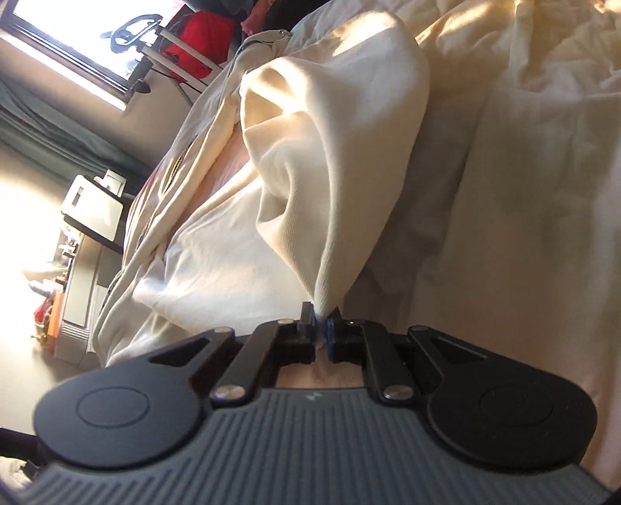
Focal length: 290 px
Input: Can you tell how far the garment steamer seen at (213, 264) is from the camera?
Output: I can't tell, because I don't see any garment steamer.
